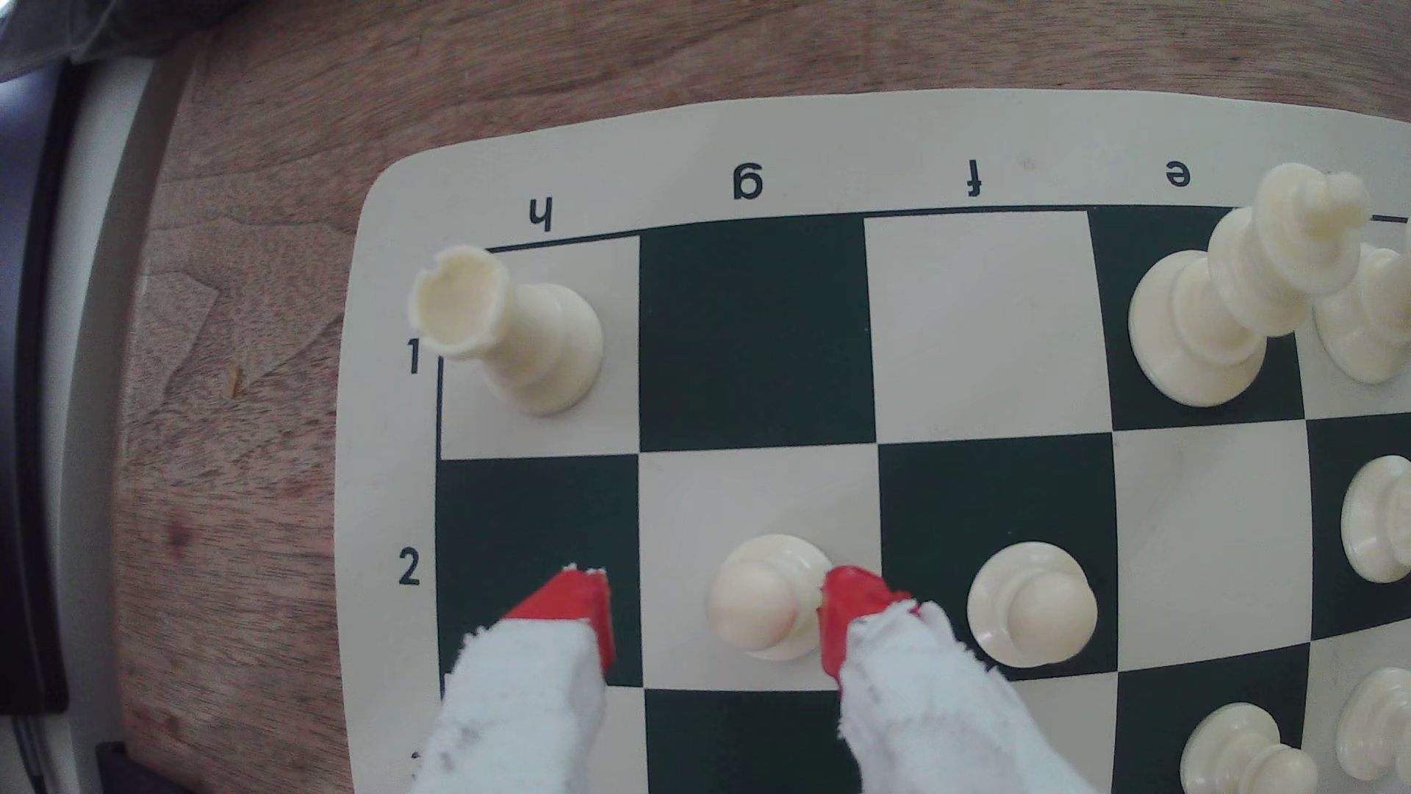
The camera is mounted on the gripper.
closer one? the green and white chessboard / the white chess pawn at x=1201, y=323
The white chess pawn.
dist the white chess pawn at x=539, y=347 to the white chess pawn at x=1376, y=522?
13.8 cm.
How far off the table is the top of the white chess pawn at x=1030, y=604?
3.1 cm.
